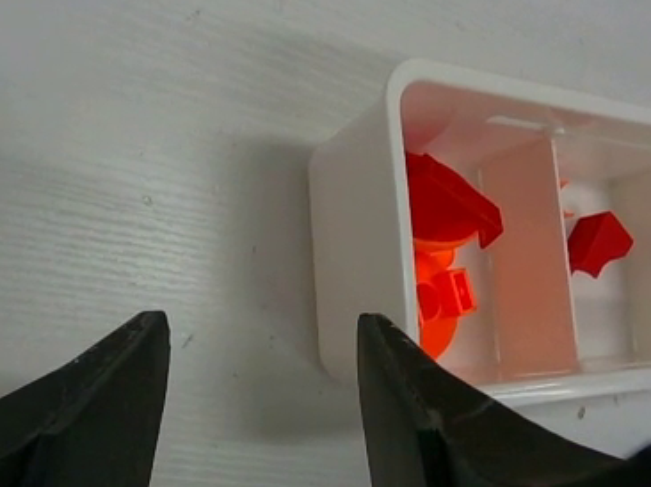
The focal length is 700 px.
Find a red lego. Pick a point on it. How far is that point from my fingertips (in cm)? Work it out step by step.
Where the fingertips would meet: pixel (272, 327), depth: about 14.9 cm
Red lego: pixel (602, 240), depth: about 28.9 cm
Ahead = object depth - fingertip depth = 28.9 - 14.9 = 14.0 cm
Right of the fingertips: about 13.2 cm
Down from the fingertips: about -2.1 cm
Distance = sqrt(ahead^2 + right^2 + down^2) = sqrt(14.0^2 + 13.2^2 + (-2.1)^2) = 19.4 cm
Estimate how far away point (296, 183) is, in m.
0.243
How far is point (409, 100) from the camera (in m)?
0.205
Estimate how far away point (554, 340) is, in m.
0.241
